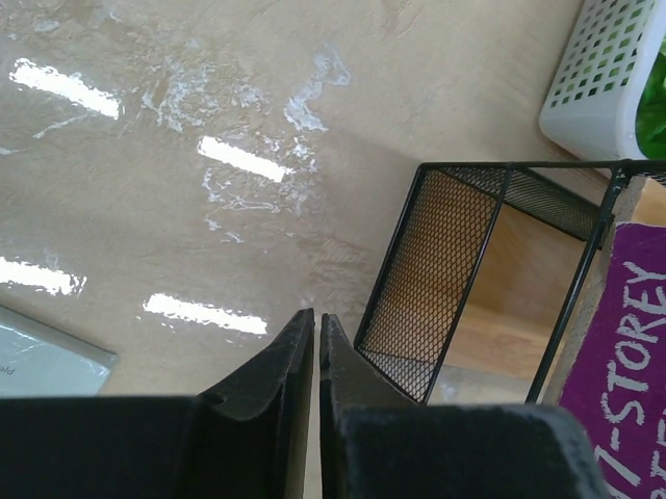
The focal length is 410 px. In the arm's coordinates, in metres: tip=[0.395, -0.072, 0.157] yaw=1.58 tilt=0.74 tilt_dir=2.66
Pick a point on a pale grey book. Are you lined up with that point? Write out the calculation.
Pale grey book: pixel (45, 363)
Where the gripper would land if lowered vertically: (242, 249)
Error right in the picture ≈ -0.116 m
Error up in the picture ≈ -0.053 m
Picture right, in the arm's axes = (cos(yaw), sin(yaw)) = (cos(1.58), sin(1.58)) = (-0.009, 1.000)
Picture up, in the arm's axes = (-sin(yaw), cos(yaw)) = (-1.000, -0.009)
Move = error right * picture right + error up * picture up = -0.116 * (-0.009, 1.000) + (-0.053) * (-1.000, -0.009) = (0.054, -0.116) m
Goal = tip + move = (0.395, -0.072) + (0.054, -0.116) = (0.449, -0.188) m
Distance to move = sqrt(0.054^2 + (-0.116)^2) = 0.128 m
Lined up (within 0.02 m)? 0.128 >= 0.02, so no
